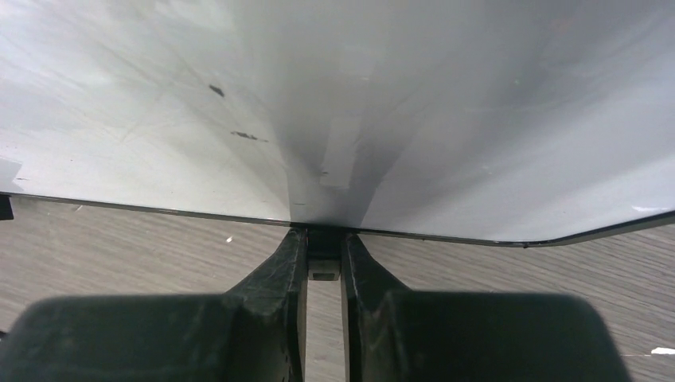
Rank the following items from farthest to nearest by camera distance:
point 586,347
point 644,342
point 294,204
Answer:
point 644,342
point 294,204
point 586,347

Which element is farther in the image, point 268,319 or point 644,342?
point 644,342

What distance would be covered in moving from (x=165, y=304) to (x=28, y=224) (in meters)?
0.208

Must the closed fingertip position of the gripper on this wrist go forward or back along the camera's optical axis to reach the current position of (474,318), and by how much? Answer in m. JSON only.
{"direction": "back", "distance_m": 0.117}

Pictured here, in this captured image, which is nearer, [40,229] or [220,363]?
[220,363]

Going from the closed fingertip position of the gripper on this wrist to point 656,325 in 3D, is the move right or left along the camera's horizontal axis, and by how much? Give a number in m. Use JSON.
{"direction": "right", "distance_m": 0.156}

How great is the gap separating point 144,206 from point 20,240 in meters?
0.087

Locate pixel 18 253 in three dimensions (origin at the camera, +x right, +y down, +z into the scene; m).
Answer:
(-0.176, 0.033, 0.191)

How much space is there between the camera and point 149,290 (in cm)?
19.1

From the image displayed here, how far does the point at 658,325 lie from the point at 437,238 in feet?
0.379

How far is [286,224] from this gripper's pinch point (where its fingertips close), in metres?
0.023

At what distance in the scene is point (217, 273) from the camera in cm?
18.0

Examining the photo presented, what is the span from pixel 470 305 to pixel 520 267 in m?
0.146

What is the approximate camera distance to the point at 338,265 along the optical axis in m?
0.136

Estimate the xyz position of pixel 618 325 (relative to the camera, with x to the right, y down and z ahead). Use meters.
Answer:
(0.138, 0.063, 0.165)

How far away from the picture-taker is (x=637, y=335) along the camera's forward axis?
0.543 ft

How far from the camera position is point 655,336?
0.164m

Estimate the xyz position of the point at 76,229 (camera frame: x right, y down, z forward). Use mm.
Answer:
(-135, 18, 179)

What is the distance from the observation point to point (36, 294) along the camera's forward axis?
0.203 meters

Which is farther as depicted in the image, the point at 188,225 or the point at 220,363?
the point at 188,225

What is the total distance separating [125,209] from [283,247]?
99mm

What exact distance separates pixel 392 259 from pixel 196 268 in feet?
0.333

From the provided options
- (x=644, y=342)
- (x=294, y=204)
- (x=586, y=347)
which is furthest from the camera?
(x=644, y=342)

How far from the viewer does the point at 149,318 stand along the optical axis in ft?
0.106

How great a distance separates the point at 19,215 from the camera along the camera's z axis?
0.589ft

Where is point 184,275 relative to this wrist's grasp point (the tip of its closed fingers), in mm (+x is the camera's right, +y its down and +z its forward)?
(-77, 25, 34)

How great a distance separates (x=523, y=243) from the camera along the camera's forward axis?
0.153m
